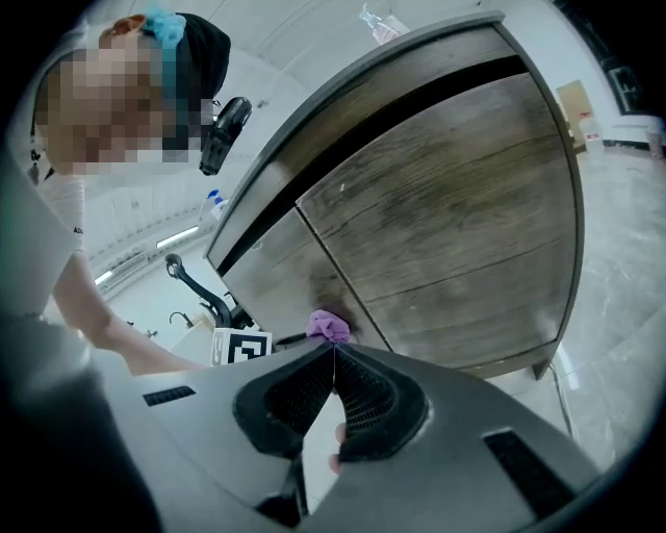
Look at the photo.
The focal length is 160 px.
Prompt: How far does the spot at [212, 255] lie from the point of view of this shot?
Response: 387 millimetres

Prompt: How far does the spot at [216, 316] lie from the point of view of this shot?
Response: 1069 millimetres

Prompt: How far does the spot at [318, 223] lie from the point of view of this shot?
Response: 226 millimetres

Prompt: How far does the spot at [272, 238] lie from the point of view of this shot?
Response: 272 millimetres

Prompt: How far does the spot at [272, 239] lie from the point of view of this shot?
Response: 273 millimetres

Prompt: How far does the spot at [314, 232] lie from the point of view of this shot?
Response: 236 millimetres

